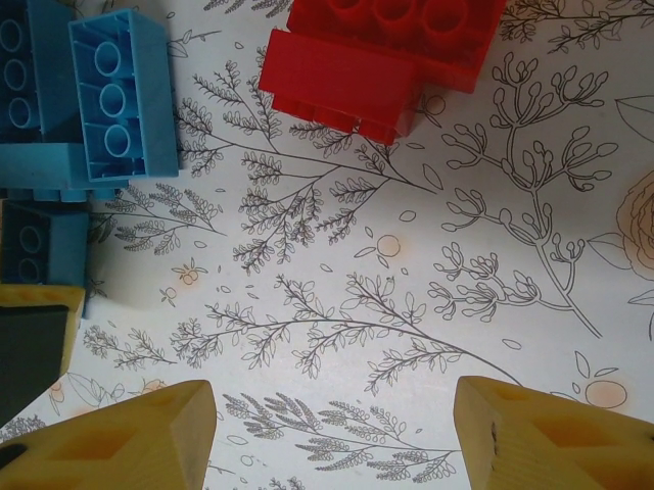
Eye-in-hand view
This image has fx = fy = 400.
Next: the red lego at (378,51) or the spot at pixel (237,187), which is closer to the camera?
red lego at (378,51)
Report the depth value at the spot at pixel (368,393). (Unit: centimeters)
17.0
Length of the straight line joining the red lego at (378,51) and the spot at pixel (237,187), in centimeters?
8.2
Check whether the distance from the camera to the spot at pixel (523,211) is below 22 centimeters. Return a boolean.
True
